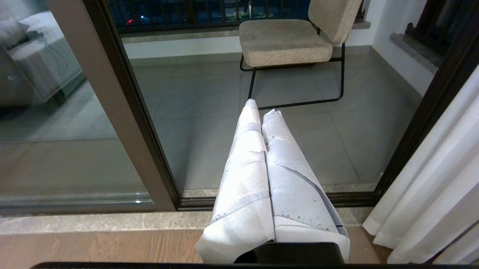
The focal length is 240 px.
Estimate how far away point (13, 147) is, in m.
1.473
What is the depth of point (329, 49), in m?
1.463
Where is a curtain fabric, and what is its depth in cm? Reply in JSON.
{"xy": [421, 220], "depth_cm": 75.7}
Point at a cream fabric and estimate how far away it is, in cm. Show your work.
Pixel: (280, 42)
Opposite edges: (240, 44), (322, 38)
Apparent size = √((322 − 240)² + (44 − 38)²) = 82 px
Actual size ≈ 52.5 cm
Distance from the camera = focal length × actual size / apparent size = 240 × 52.5 / 82 = 153.7 cm
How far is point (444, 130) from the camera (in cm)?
62.7
